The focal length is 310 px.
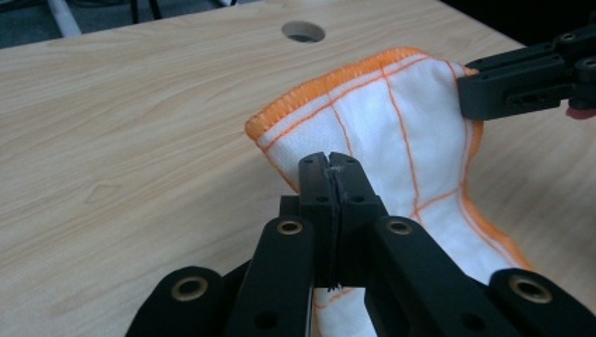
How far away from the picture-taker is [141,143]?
21.7cm

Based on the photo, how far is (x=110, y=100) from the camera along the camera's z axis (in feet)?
0.791

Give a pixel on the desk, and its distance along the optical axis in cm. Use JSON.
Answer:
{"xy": [139, 139], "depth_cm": 21.9}

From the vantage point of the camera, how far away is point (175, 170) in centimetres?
20.6

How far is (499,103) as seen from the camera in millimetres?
151

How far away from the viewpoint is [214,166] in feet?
0.696

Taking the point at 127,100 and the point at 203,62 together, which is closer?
the point at 127,100

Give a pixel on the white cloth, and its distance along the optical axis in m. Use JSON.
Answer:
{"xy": [392, 132], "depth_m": 0.154}

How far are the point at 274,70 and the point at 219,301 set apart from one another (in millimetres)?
262

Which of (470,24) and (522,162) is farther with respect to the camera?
(470,24)

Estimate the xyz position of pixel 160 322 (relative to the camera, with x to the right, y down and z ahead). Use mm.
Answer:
(-23, 26, 51)

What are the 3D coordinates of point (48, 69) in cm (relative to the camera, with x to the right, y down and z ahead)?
(-21.1, -8.4, 25.5)

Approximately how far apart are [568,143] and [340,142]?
26.4 centimetres

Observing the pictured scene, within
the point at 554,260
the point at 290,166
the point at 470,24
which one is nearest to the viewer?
the point at 290,166

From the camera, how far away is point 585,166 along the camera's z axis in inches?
10.13

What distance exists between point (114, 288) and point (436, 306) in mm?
162

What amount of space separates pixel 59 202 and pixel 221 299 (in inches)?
7.05

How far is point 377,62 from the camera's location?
0.489 ft

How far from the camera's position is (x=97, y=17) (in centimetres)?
142.3
